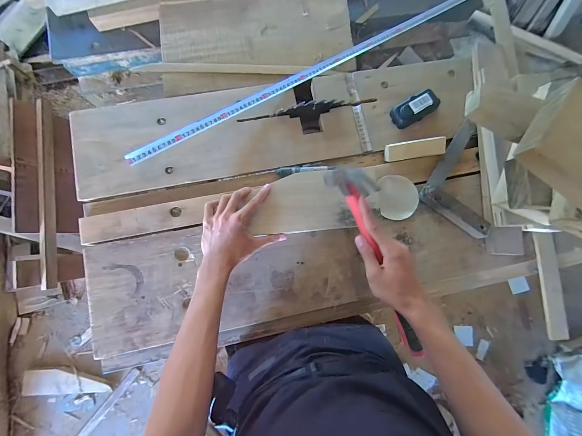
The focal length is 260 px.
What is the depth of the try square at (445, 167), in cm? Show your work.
Endpoints: (465, 119), (465, 232)
True size ≈ 23.7 cm
Size in the image = 232 - 119 = 113 px
Depth = focal length * true size / size in the image = 260 * 23.7 / 113 = 54.5 cm
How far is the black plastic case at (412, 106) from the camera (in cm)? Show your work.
Endpoints: (393, 123), (437, 96)
True size ≈ 11.3 cm
Size in the image = sqrt((437 - 393)^2 + (123 - 96)^2) = 52 px
Depth = focal length * true size / size in the image = 260 * 11.3 / 52 = 56.5 cm
